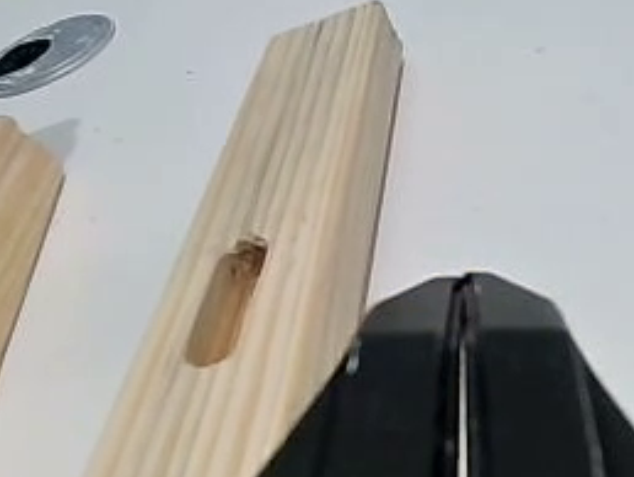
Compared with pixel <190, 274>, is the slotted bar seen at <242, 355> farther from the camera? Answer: no
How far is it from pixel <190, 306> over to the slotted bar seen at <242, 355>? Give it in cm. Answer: 2.1 centimetres
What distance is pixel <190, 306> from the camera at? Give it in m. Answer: I'd say 0.150 metres.
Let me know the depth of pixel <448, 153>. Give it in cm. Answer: 18.7 centimetres, roughly.
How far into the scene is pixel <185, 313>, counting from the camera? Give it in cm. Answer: It's 14.8 centimetres away.
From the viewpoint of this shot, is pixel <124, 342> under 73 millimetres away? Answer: no
